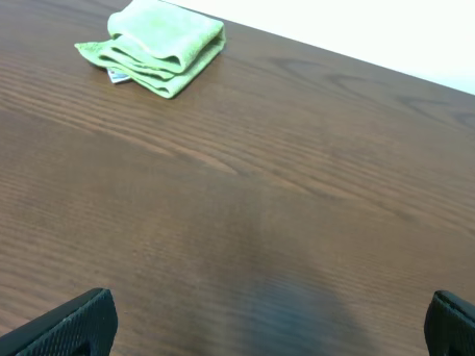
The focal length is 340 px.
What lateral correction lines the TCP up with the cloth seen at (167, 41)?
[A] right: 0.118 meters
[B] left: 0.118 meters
B
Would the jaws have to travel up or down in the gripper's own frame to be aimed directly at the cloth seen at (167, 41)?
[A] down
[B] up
B
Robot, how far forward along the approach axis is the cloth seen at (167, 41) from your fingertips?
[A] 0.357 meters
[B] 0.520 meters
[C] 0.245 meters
A
